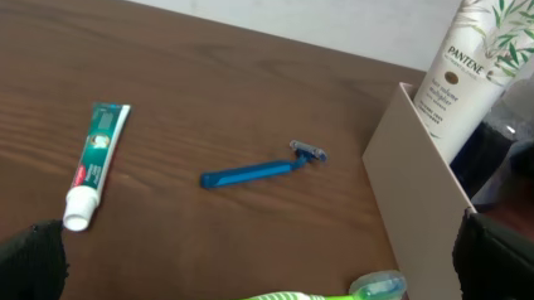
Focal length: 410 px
[request] The gripper should point straight at the green toothbrush. How far must it move in each in-plane direction? Answer in a sentence.
[reply] Pointing the fingers straight at the green toothbrush calls for a shift of 0.084 m right and 0.160 m down.
[request] To get the tool pointing straight at the tube near <514, 8>, which way do I go and by how much? Answer in a sentence.
[reply] The end effector points straight at the tube near <514, 8> after shifting 0.179 m right and 0.003 m up.
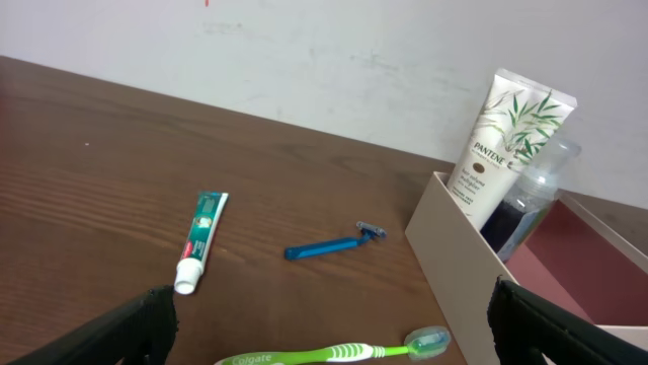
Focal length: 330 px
[request] The gripper should point straight at the tube near <524, 112>. How far must it move in each in-plane direction? Answer in a sentence.
[reply] Pointing the fingers straight at the tube near <524, 112> calls for a shift of 0.172 m right and 0.004 m up.
[request] To get the tool pointing straight at the green toothbrush, which way do I go and by how much? Answer in a sentence.
[reply] The end effector points straight at the green toothbrush after shifting 0.085 m right and 0.163 m down.
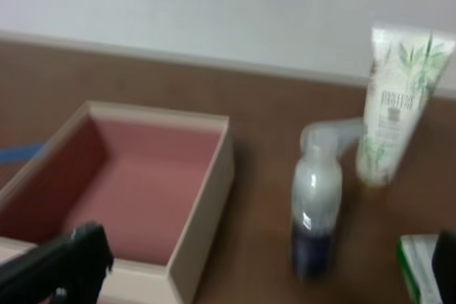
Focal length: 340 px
[request] The gripper should point straight at the toothpaste tube near <413, 51>. How far must it move in each in-plane direction? Answer in a sentence.
[reply] Pointing the fingers straight at the toothpaste tube near <413, 51> calls for a shift of 0.136 m right and 0.006 m up.
